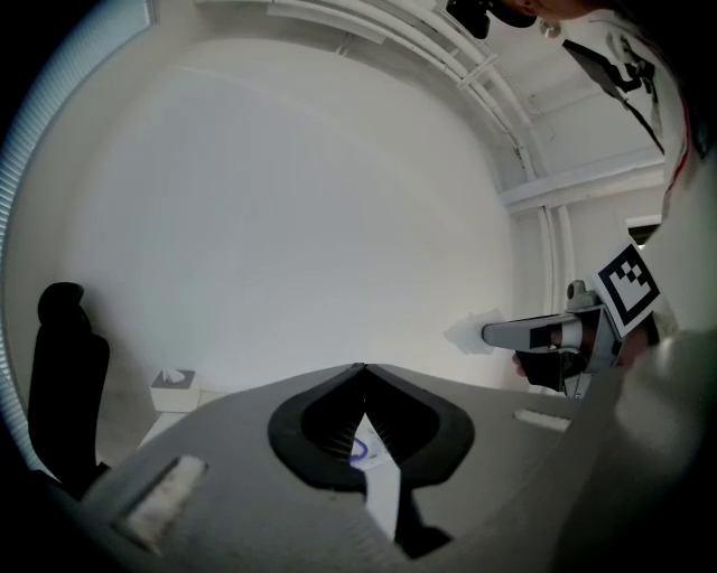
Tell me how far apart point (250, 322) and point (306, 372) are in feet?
0.761

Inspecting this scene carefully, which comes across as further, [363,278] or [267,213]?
[363,278]

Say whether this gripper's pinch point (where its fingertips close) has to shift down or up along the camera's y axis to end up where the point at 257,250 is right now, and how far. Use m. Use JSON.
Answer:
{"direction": "up", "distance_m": 0.151}

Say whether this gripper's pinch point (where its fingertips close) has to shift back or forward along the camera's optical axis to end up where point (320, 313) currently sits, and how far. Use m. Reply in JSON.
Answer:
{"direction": "forward", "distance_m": 0.408}

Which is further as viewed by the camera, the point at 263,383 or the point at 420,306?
the point at 420,306

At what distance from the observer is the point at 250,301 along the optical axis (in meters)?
0.432

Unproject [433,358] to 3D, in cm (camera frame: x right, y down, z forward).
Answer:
(34.6, 35.5, 72.3)

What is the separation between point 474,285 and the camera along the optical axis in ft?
2.898

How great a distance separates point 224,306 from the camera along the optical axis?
1.311 ft

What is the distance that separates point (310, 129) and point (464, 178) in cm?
98.3

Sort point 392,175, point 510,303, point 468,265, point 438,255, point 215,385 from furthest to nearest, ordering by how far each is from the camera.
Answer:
point 510,303 → point 468,265 → point 438,255 → point 392,175 → point 215,385

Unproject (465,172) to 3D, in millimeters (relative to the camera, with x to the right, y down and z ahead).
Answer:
(731, -769, 933)

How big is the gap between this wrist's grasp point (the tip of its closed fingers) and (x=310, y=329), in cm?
43.5

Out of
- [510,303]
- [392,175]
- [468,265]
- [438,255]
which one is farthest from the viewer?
[510,303]

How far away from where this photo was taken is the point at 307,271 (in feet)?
1.652

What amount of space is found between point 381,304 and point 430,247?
14.30 inches

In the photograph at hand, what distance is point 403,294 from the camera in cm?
65.3

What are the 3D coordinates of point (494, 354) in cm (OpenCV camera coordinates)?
(101.1, 53.0, 101.6)

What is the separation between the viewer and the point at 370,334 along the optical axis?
589 millimetres

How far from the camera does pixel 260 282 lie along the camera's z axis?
0.445m

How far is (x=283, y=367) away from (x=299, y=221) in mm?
460

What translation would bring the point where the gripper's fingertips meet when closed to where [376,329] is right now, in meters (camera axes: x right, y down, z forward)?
(0.055, 0.114, 0.490)

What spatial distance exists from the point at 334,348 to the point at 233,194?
0.584 metres

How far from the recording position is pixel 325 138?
0.529 metres

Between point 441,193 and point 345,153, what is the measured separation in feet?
1.784

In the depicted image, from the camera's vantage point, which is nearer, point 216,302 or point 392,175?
point 216,302

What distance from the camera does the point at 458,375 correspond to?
817 mm
